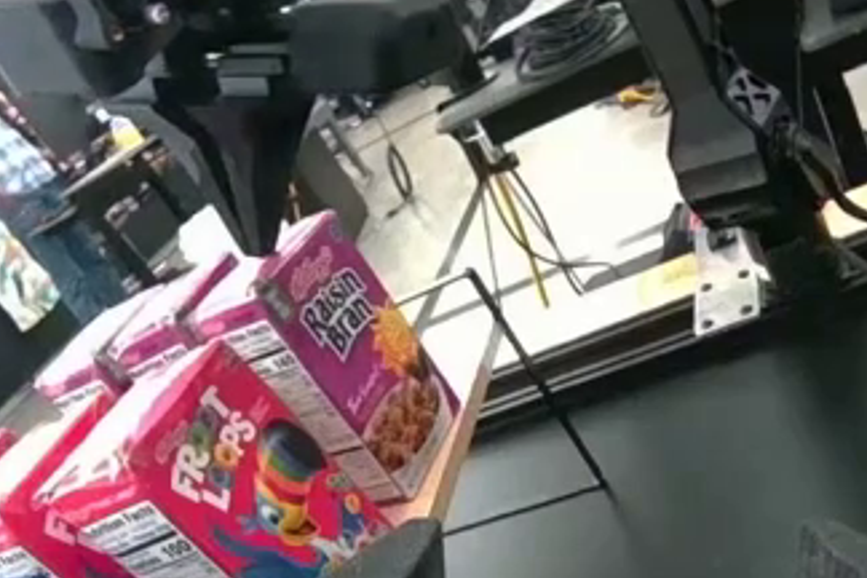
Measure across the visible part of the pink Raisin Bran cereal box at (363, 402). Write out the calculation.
Real size ~ 12.1 cm
Opposite edges: (260, 267), (421, 477)
Size in the image = sqrt((421 - 260)**2 + (477 - 267)**2) = 265 px
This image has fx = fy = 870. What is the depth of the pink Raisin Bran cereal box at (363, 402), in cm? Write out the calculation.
Distance from the camera = focal length * real size / size in the image = 870 * 12.1 / 265 = 39.7 cm
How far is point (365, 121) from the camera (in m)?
5.39
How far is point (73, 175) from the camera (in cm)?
371.1
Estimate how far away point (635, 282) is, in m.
0.78
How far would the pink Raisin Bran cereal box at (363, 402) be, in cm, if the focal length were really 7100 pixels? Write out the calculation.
Distance from the camera = focal length * real size / size in the image = 7100 * 12.1 / 265 = 324.2 cm
